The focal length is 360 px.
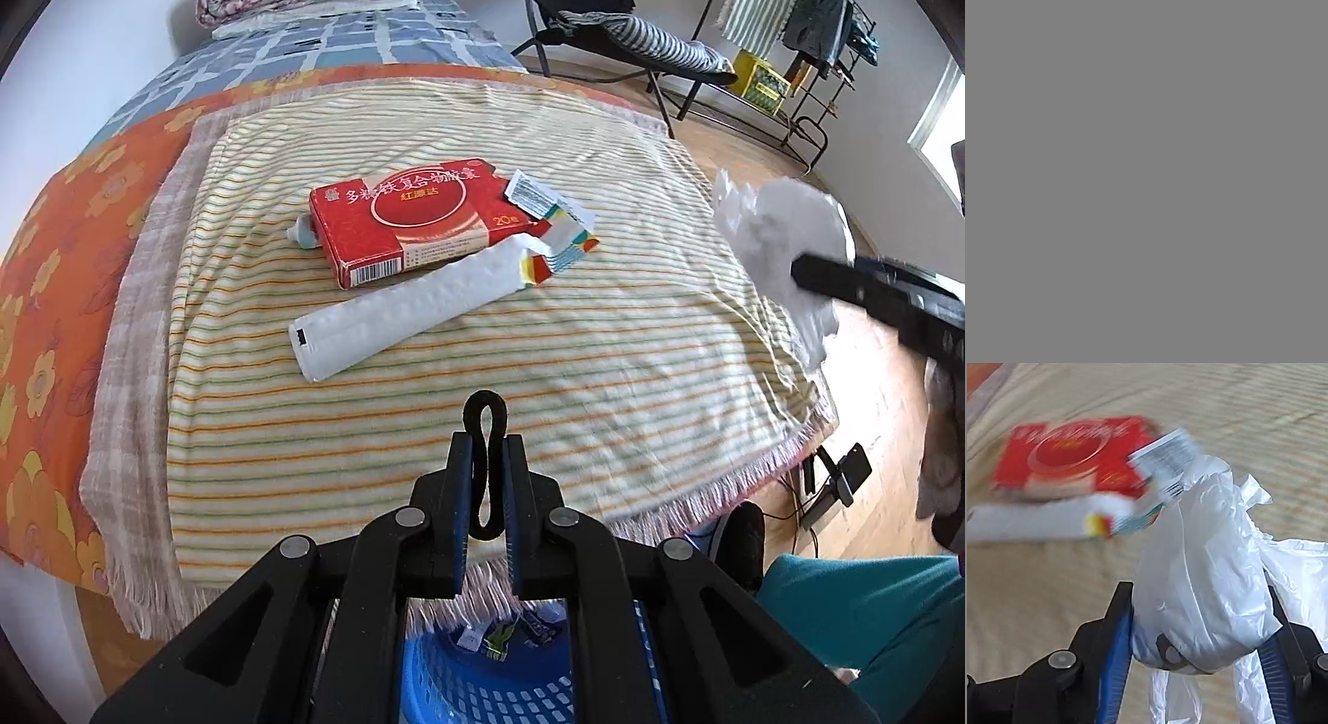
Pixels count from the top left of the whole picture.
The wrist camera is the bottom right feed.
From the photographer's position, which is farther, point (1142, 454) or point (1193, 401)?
point (1193, 401)

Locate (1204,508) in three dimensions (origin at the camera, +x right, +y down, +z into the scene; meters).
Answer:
(0.017, -0.011, 0.110)

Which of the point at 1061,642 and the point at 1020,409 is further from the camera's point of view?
the point at 1020,409

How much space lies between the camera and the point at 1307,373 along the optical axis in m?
0.34

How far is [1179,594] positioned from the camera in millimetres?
101

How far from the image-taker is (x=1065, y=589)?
10.81 inches

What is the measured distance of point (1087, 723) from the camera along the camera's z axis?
0.222ft

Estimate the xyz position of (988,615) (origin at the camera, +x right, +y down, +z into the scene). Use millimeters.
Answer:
(-132, 62, 279)

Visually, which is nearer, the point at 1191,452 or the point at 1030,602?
the point at 1030,602

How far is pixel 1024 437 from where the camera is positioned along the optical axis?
32.9 centimetres

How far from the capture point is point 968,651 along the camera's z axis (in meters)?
0.27

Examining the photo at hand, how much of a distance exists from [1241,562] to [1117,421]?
253mm

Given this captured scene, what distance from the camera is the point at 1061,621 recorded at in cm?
26.3

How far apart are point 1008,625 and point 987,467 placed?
184 millimetres

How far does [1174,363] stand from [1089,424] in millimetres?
143

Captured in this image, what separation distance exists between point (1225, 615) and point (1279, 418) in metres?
0.28

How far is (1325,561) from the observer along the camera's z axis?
14.1cm

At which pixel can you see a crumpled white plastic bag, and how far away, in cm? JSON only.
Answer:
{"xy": [1212, 559], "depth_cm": 10.0}
